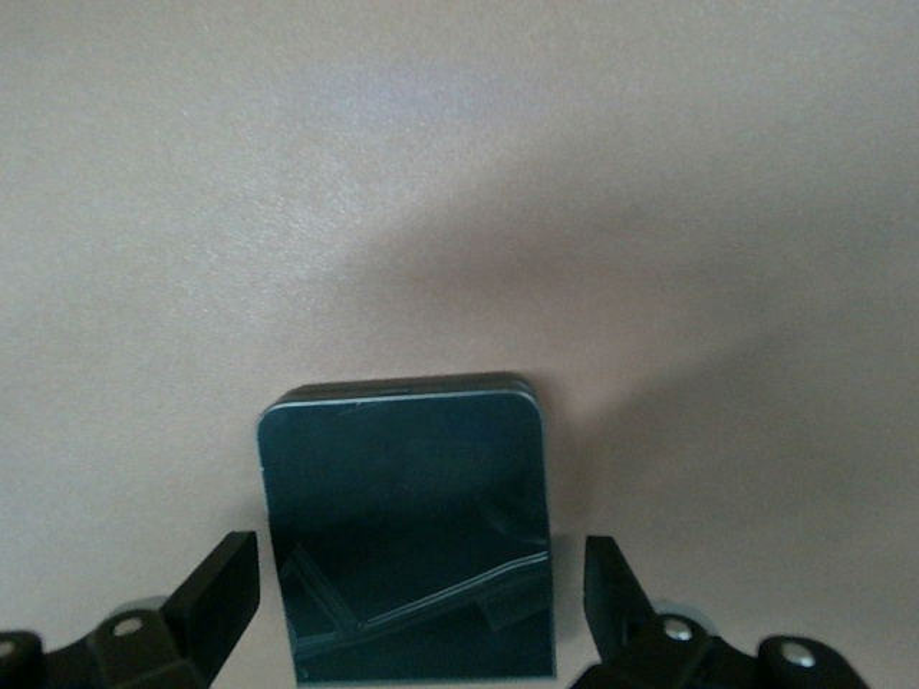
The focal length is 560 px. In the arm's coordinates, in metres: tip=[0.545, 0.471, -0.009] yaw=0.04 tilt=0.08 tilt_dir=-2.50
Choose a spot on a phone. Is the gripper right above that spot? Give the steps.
Phone: at (407, 526)
Spot straight below the gripper: (426, 548)
Offset right in the picture ≈ -0.002 m
Offset up in the picture ≈ 0.018 m
Picture right, in the arm's axes = (cos(yaw), sin(yaw)) = (cos(0.04), sin(0.04)) = (0.999, 0.040)
Picture up, in the arm's axes = (-sin(yaw), cos(yaw)) = (-0.040, 0.999)
Move = offset right × picture right + offset up × picture up = -0.002 × (0.999, 0.040) + 0.018 × (-0.040, 0.999) = (-0.003, 0.018) m
Target = tip + move = (0.545, 0.471) + (-0.003, 0.018) = (0.542, 0.489) m
Length of the move = √((-0.003)² + 0.018²) = 0.018 m
Lined up (within 0.02 m)? 0.018 < 0.02, so yes
